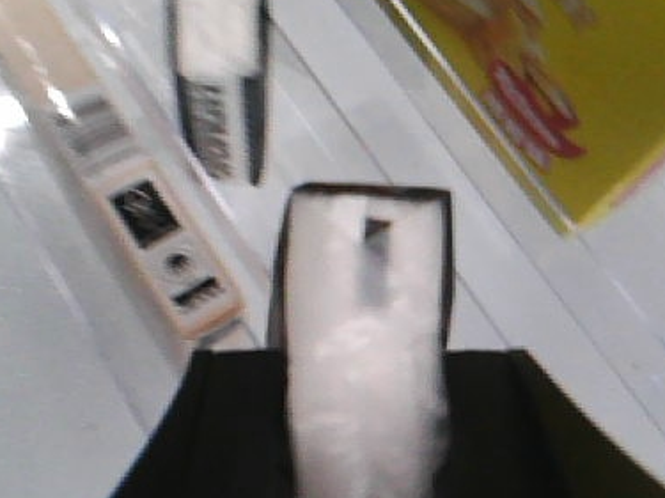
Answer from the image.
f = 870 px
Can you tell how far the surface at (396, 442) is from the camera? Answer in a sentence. The depth of the surface at (396, 442) is 10.1 cm.
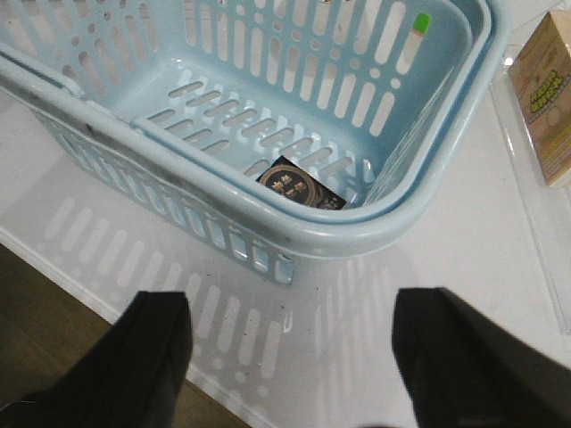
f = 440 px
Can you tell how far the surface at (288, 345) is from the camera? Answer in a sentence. The depth of the surface at (288, 345) is 34.9 cm.
